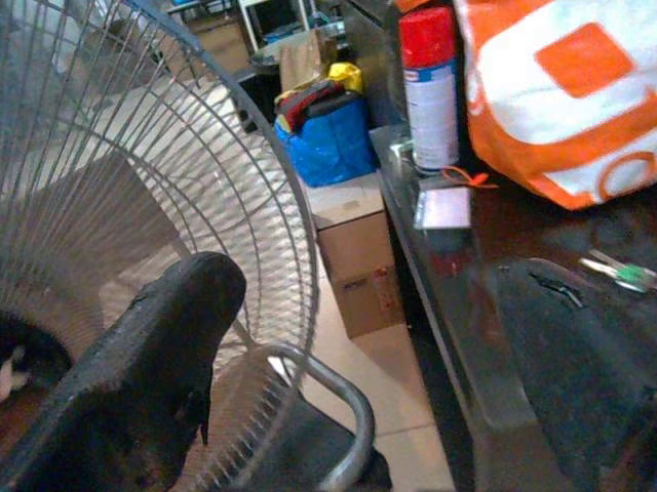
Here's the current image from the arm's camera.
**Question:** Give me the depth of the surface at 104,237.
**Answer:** Estimated at 28.8 centimeters.

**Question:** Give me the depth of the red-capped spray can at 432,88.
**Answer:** Estimated at 45.5 centimeters.

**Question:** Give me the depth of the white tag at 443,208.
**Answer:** Estimated at 47.6 centimeters.

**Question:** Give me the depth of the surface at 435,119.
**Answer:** Estimated at 47.8 centimeters.

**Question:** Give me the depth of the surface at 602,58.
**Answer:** Estimated at 32.1 centimeters.

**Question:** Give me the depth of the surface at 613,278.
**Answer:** Estimated at 34.5 centimeters.

